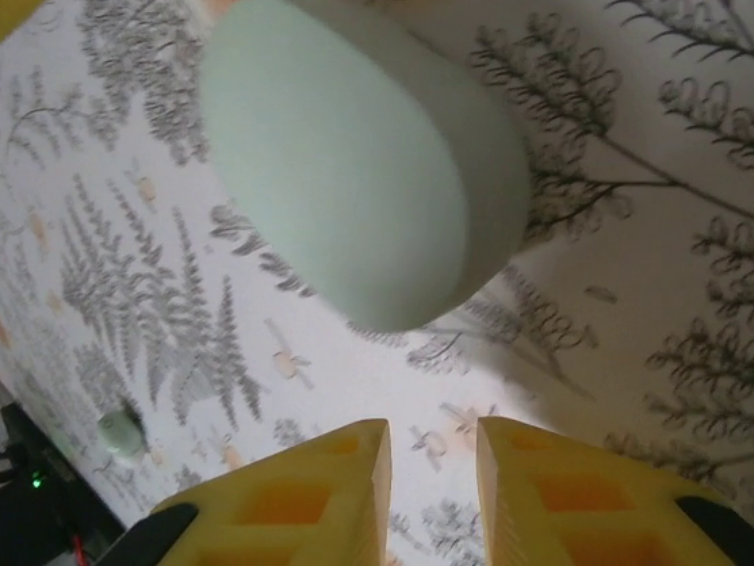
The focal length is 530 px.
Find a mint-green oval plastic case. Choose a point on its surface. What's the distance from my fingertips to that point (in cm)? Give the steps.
Where the fingertips would meet: pixel (434, 442), depth: about 9.3 cm
Mint-green oval plastic case: pixel (371, 160), depth: about 6.9 cm
Ahead = object depth - fingertip depth = 6.9 - 9.3 = -2.4 cm
Right of the fingertips: about -0.8 cm
Down from the fingertips: about -4.6 cm
Distance = sqrt(ahead^2 + right^2 + down^2) = sqrt((-2.4)^2 + (-0.8)^2 + (-4.6)^2) = 5.2 cm
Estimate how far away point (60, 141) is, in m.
0.200
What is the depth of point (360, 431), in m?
0.084
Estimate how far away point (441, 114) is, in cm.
6.7
